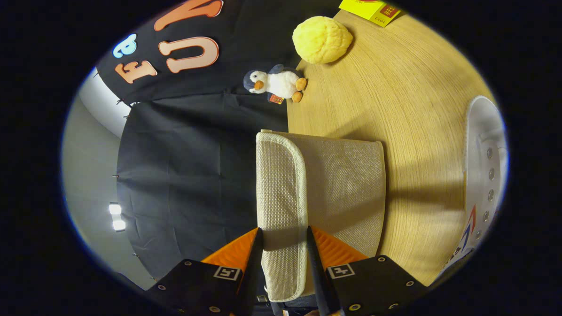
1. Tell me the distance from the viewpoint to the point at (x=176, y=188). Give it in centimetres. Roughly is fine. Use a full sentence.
Along the camera's viewing axis, the point at (x=176, y=188) is 82cm out.
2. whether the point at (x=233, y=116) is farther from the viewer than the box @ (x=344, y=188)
yes
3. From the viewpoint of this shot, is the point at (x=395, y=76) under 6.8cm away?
no
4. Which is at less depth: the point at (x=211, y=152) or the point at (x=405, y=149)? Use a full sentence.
Of the point at (x=405, y=149) and the point at (x=211, y=152), the one nearer the lens is the point at (x=405, y=149).
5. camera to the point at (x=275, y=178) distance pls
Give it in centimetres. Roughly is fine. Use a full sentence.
The point at (x=275, y=178) lies at roughly 14cm from the camera.
